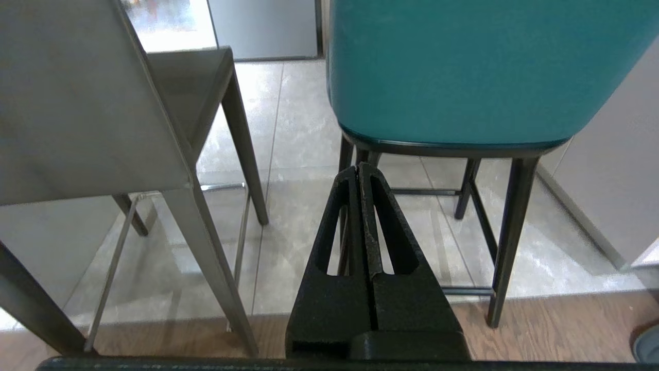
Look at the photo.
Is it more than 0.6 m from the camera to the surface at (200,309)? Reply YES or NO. YES.
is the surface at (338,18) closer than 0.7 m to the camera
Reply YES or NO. YES.
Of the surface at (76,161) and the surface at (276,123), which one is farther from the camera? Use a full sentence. Of the surface at (276,123) and the surface at (76,161), the one with the larger depth is the surface at (276,123).
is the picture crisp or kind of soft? a bit soft and grainy
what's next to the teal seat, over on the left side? there's a grey chair with tall legs to the left of it.
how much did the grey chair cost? can't tell from the photo
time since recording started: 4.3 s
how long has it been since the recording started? it's been 4.3 seconds since the recording started.
